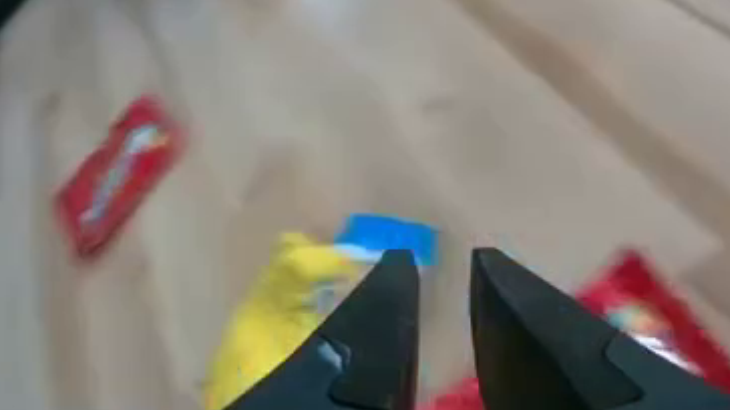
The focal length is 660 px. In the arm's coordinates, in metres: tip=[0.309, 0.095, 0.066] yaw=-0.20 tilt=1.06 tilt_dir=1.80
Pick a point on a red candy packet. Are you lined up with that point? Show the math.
Red candy packet: pixel (628, 296)
Where the gripper would land if lowered vertically: (623, 379)
Offset right in the image ~ 0.005 m
Offset up in the image ~ 0.020 m
Image right, in the arm's axes = (cos(yaw), sin(yaw)) = (cos(-0.20), sin(-0.20)) = (0.980, -0.199)
Image up, in the arm's axes = (-sin(yaw), cos(yaw)) = (0.199, 0.980)
Move = offset right * image right + offset up * image up = 0.005 * (0.980, -0.199) + 0.020 * (0.199, 0.980) = (0.009, 0.019) m
Goal = tip + move = (0.309, 0.095) + (0.009, 0.019) = (0.318, 0.114) m
Length of the move = sqrt(0.009**2 + 0.019**2) = 0.021 m
Lined up (within 0.02 m)? 0.021 >= 0.02, so no
